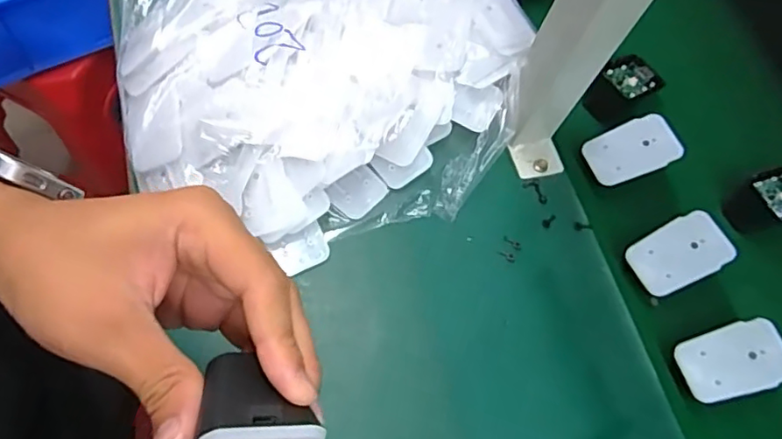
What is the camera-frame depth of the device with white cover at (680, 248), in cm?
43.6
